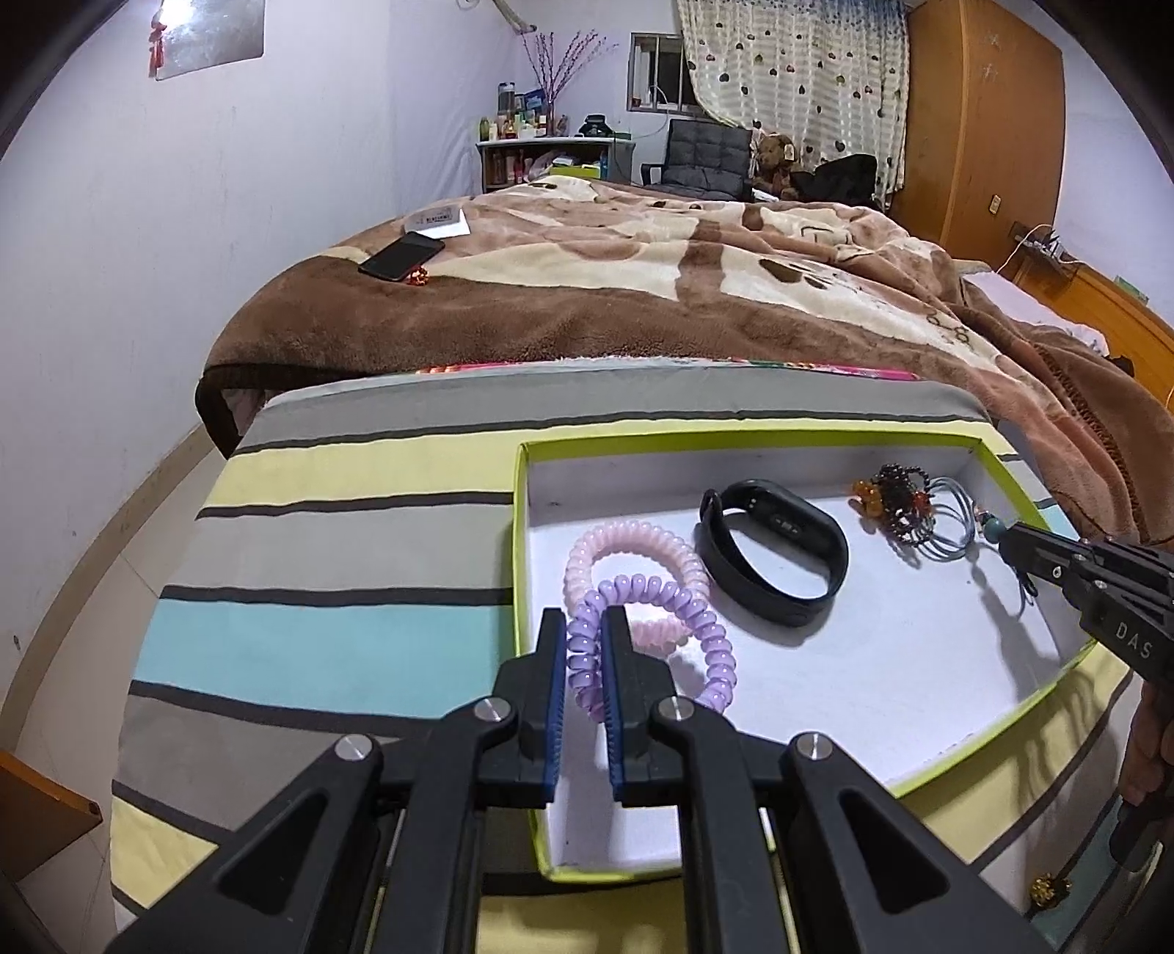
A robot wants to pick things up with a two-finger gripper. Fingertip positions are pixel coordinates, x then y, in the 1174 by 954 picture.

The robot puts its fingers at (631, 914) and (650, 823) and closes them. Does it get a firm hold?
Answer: Yes

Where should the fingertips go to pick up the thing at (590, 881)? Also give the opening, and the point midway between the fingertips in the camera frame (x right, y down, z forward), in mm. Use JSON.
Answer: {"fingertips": [[568, 917], [612, 817]], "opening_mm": 33, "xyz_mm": [3, 98, 92]}

